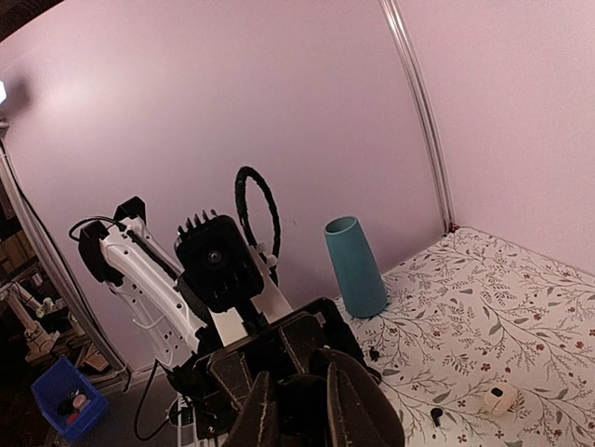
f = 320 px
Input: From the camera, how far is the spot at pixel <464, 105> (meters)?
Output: approximately 0.66 meters
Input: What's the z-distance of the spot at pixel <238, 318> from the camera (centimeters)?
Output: approximately 19 centimeters
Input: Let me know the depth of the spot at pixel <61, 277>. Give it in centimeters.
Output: approximately 60 centimeters
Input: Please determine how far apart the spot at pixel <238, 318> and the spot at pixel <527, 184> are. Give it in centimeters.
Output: approximately 68 centimeters
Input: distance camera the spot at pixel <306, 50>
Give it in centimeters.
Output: approximately 67 centimeters
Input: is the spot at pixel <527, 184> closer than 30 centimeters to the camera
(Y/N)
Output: N
